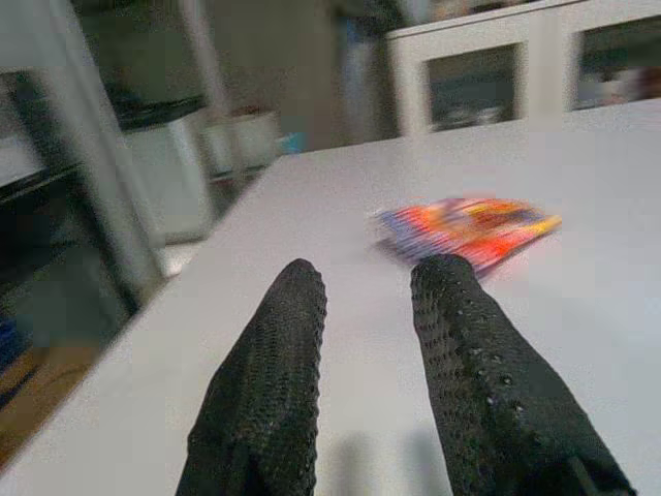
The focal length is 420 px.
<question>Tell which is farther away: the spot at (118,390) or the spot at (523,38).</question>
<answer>The spot at (523,38)</answer>
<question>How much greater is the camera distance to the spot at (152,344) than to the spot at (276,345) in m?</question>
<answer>About 0.241 m</answer>
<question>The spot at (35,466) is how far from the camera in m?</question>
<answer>About 0.225 m</answer>
